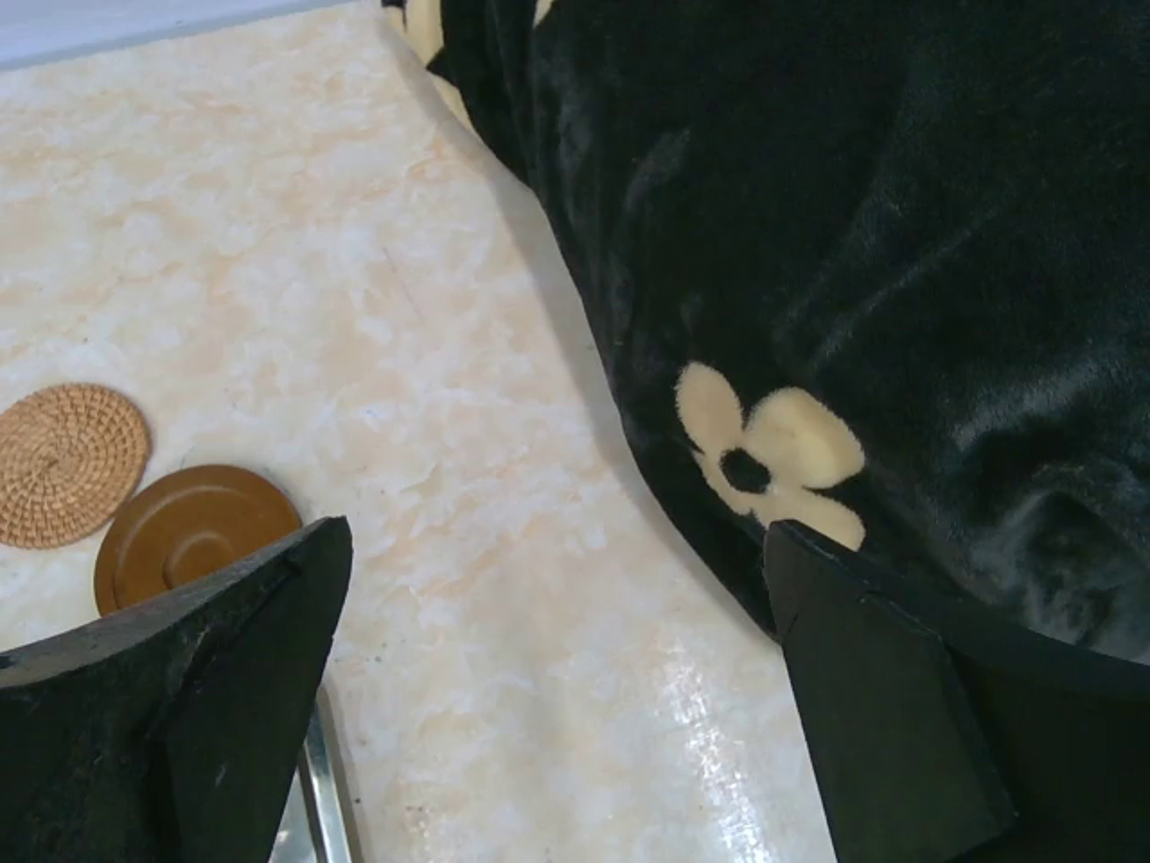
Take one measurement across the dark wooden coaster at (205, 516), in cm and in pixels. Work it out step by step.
Real size ≈ 10.0 cm
Edges: (96, 566), (274, 485)
Size in the image = √((274 - 96)² + (566 - 485)²) = 196 px
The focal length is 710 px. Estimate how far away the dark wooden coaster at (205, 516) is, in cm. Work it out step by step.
Depth = focal length × real size / size in the image = 710 × 10.0 / 196 = 36.2 cm
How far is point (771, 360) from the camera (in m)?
0.256
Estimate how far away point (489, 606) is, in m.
0.380
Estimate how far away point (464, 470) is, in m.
0.408
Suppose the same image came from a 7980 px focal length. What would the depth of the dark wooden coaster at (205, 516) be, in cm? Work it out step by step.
Depth = focal length × real size / size in the image = 7980 × 10.0 / 196 = 407.1 cm
